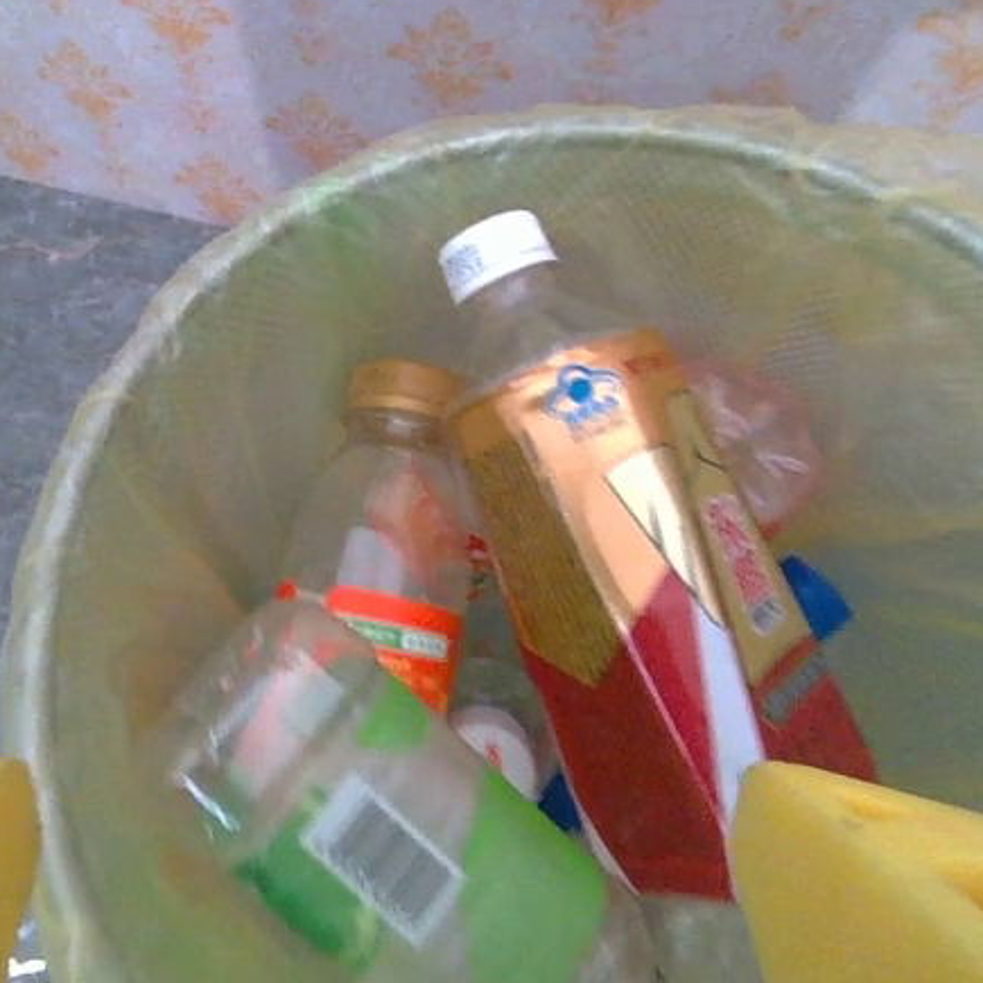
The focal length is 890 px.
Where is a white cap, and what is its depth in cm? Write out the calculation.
Position in the image: (498, 245)
Edges: (444, 272), (541, 230)
Apparent span = √((541 - 444)² + (272 - 230)²) = 106 px
True span ≈ 2.9 cm
Distance = focal length · true span / apparent span = 890 · 2.9 / 106 = 24.3 cm
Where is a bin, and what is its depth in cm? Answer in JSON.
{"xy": [839, 263], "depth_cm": 23.8}
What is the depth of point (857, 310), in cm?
24.3
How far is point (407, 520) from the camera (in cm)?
27.3
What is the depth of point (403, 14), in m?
0.404
